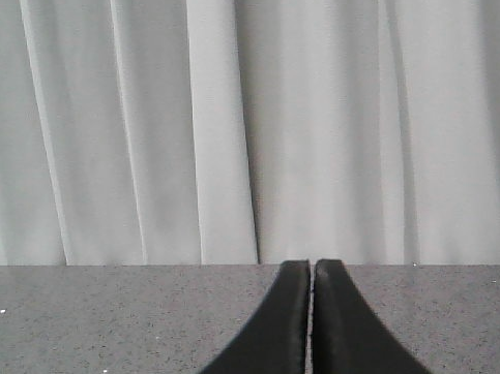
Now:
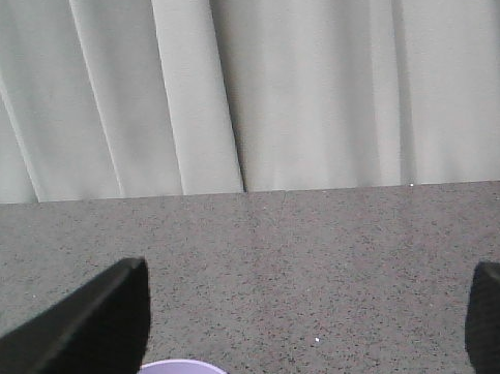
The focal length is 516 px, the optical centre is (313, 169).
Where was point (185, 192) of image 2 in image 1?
[204, 262]
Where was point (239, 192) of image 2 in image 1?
[254, 264]
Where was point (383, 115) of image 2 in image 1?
[389, 198]
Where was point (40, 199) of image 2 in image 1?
[69, 263]
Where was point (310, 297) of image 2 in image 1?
hidden
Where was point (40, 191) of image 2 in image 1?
[70, 255]
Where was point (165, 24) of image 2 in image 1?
[201, 111]
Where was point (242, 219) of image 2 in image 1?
[256, 289]
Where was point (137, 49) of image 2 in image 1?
[174, 131]
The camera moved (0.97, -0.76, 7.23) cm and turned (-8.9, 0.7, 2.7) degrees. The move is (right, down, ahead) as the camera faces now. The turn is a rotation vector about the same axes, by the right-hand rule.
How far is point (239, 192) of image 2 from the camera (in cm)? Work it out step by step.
Same point in image 1: (254, 264)
Lens distortion: small
Corrected for the turn = (254, 264) rotated by (8.9, -0.7, -2.7) degrees = (251, 186)
Parallax in x = 251 - 239 = 12 px
Pixels from centre = 251 - 313 = -62 px
Depth = (focal length * move right - pixels from centre * move ahead) / parallax = (516 * 0.97 - (-62) * 7.23) / 12 = (500.52 - (-448.26)) / 12 = 948.78 / 12 = 79.1 cm
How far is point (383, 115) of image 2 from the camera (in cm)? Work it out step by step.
Same point in image 1: (389, 198)
Lens distortion: small
Corrected for the turn = (389, 198) rotated by (8.9, -0.7, -2.7) degrees = (382, 114)
Parallax in x = 382 - 383 = -1 px, too small to triangulate
Depth by eye ~ 73.0 cm
